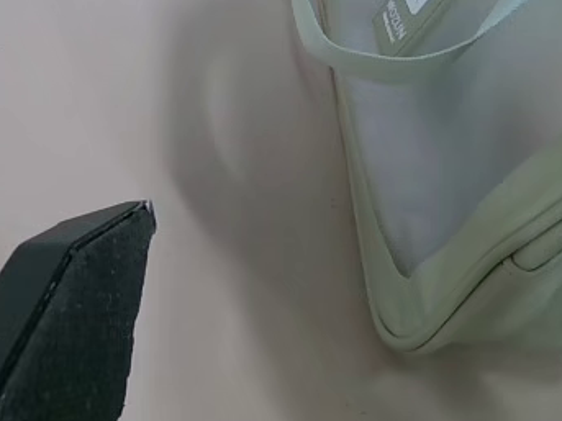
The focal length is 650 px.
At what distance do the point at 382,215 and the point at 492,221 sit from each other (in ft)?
0.230

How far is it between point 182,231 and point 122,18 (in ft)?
0.393

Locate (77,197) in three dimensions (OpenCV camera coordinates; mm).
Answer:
(-70, -5, 228)

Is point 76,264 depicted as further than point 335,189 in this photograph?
No

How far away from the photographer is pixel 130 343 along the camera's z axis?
0.316ft

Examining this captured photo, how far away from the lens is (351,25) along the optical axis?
0.253 metres

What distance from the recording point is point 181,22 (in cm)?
30.4

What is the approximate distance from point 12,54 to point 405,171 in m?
0.165

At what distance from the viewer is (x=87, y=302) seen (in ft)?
0.258

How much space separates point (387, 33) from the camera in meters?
0.238

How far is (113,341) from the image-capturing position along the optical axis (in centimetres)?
8.8

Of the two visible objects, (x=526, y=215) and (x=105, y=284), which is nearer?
(x=105, y=284)

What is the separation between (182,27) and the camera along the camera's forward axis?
0.993ft

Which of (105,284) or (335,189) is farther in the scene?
(335,189)

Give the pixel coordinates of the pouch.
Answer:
(500,67)

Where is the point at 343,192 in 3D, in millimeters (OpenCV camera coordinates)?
(27, -8, 266)

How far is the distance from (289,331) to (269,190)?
0.202ft

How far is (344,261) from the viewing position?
0.244m
